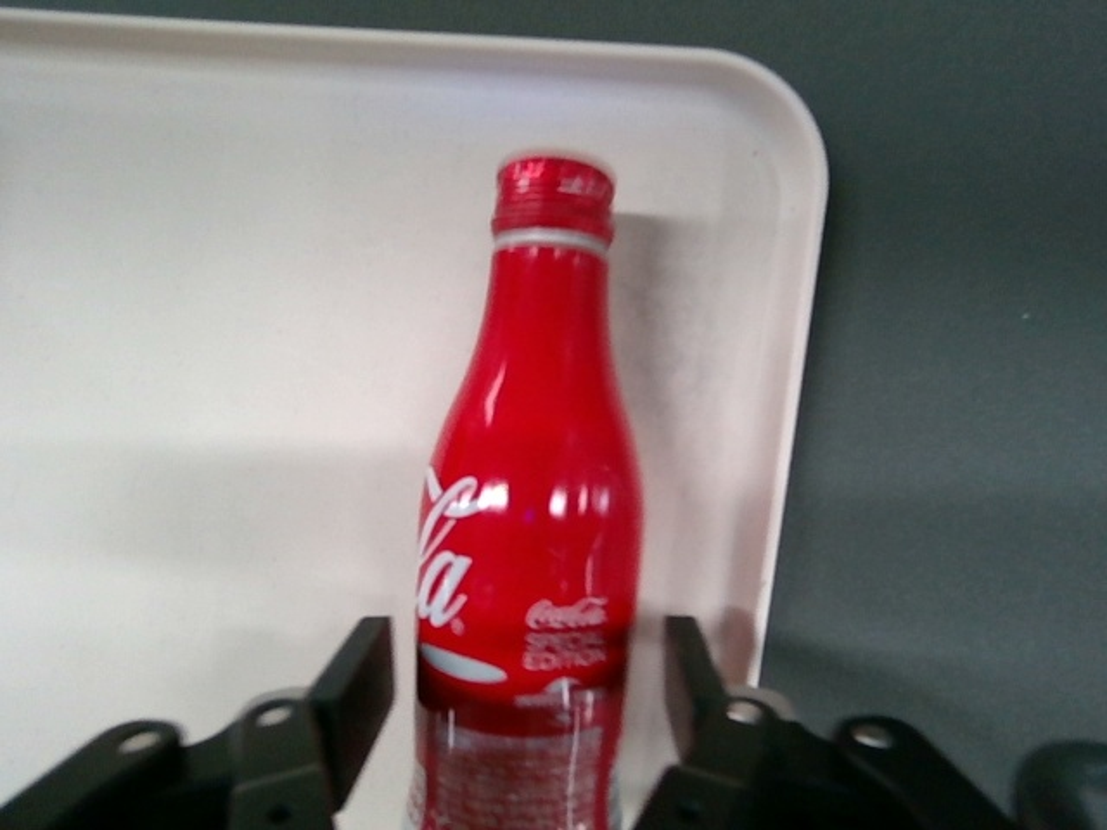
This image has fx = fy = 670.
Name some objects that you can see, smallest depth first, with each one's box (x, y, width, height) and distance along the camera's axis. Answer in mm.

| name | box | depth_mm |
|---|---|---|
| red Coca-Cola bottle | [405, 156, 237, 674] | 142 |
| white plastic tray | [0, 10, 827, 820] | 203 |

